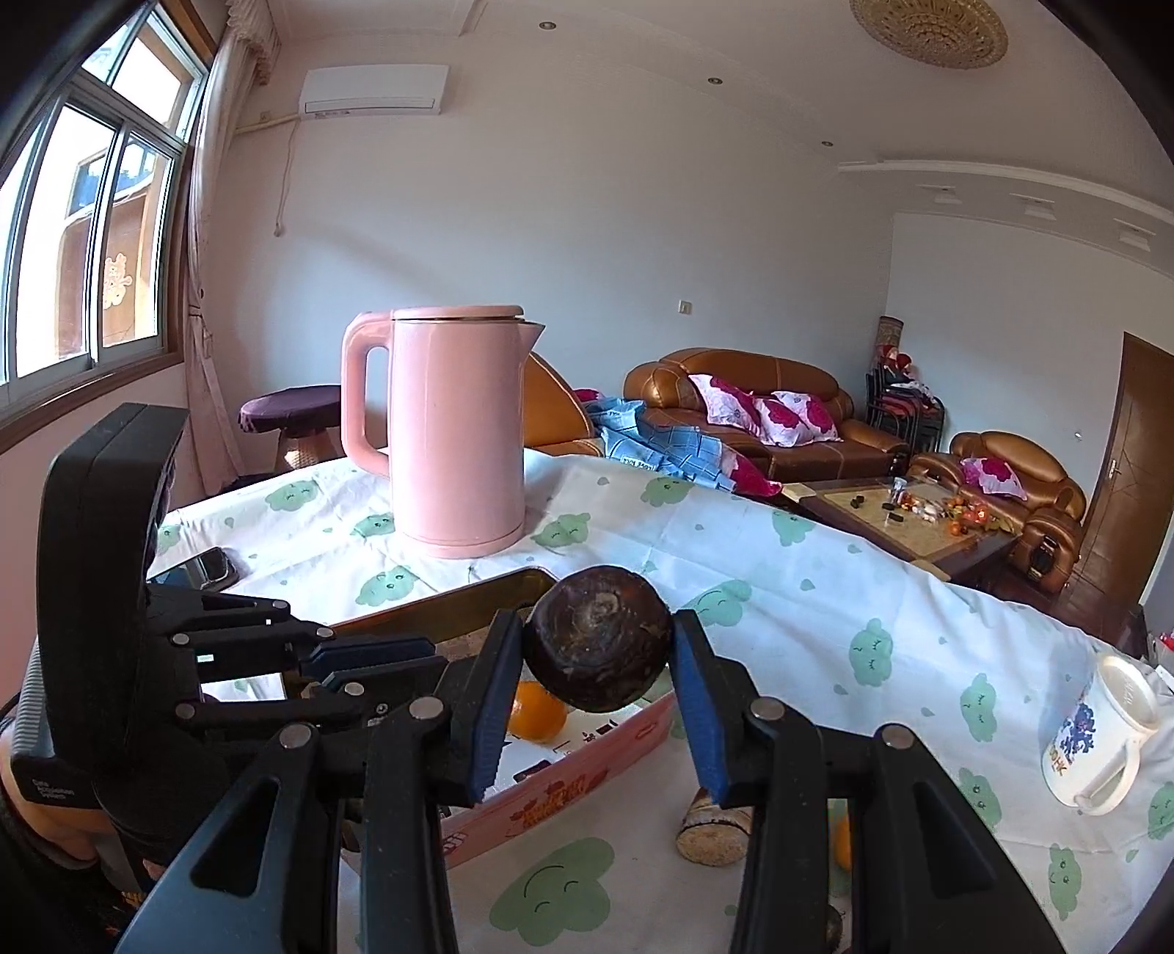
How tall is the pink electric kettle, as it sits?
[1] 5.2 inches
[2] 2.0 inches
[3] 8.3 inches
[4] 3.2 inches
[3]

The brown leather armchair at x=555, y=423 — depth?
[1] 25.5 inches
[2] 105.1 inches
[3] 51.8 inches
[3]

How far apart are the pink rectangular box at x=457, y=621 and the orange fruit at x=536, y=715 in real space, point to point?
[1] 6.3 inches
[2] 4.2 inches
[2]

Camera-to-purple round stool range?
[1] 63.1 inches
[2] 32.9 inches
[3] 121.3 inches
[1]

